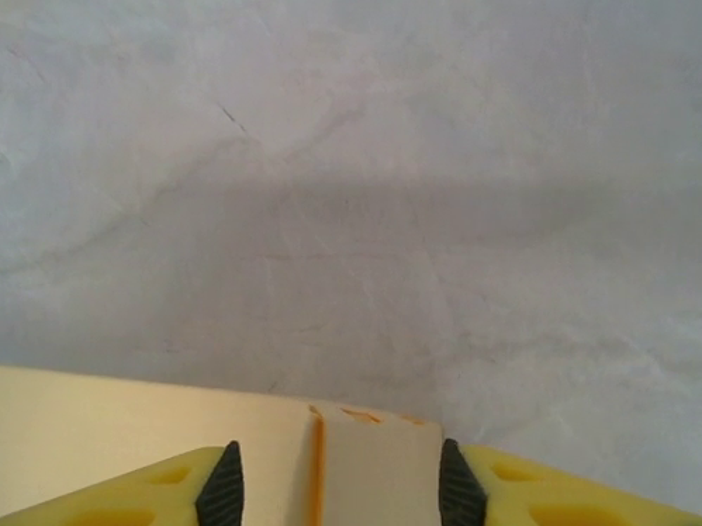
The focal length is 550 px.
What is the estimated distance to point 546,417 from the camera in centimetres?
18.9

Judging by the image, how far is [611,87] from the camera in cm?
20.0

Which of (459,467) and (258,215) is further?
(258,215)

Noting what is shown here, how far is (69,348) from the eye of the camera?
0.921 ft

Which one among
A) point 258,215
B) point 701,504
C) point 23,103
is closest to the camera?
point 701,504

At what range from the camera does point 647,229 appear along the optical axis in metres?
0.187

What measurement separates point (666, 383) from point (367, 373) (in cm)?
10.1

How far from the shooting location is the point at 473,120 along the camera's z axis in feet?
0.715

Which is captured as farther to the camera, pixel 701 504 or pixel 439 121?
pixel 439 121

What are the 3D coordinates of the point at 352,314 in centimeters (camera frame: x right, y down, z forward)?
(0.0, 2.1, 22.3)

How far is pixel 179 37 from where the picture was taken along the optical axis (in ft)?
0.948

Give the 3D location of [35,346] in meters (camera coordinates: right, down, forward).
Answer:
(-0.170, 0.045, 0.291)

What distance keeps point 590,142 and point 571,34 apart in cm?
4.4

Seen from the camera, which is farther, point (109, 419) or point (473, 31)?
point (473, 31)

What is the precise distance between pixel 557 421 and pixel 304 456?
11.1 cm

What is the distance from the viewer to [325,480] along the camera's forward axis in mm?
114

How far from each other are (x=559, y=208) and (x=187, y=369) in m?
0.171

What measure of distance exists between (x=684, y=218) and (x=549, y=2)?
0.097 m

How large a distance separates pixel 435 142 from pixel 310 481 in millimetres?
150

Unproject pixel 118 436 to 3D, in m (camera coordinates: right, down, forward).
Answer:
(-0.057, 0.043, 0.133)

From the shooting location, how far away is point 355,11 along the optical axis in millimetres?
248

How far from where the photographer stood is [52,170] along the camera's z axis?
1.019 ft

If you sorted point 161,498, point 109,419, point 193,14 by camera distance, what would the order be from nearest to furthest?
point 161,498, point 109,419, point 193,14
